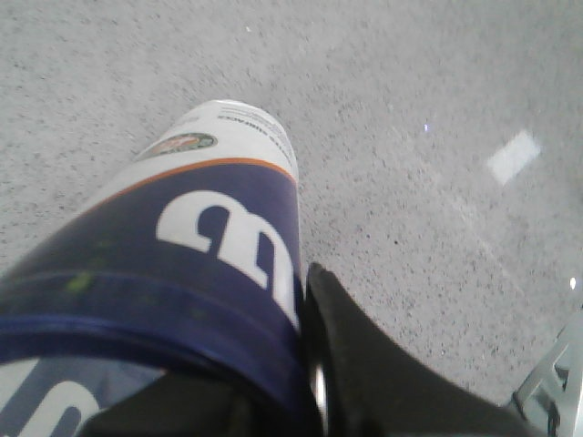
Would you say point 24,91 lies more than 0.2 m from where the camera is? (Y/N)
Y
Would you say point 333,223 lies more than 0.5 m from where the camera is? (Y/N)
N
Would you say point 94,188 lies more than 0.2 m from where the camera is? (Y/N)
Y
